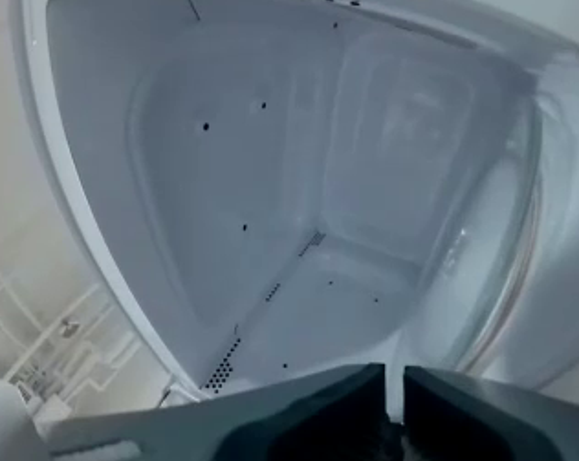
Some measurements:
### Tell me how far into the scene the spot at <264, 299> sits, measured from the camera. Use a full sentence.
The z-distance from the camera to the spot at <264, 299> is 302 millimeters.

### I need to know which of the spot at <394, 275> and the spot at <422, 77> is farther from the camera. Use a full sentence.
Between the spot at <394, 275> and the spot at <422, 77>, the more distant from the lens is the spot at <394, 275>.

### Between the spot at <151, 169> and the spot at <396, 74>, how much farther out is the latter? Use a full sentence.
The range offset of the spot at <396, 74> beyond the spot at <151, 169> is 79 millimeters.

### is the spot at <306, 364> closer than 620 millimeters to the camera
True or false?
true

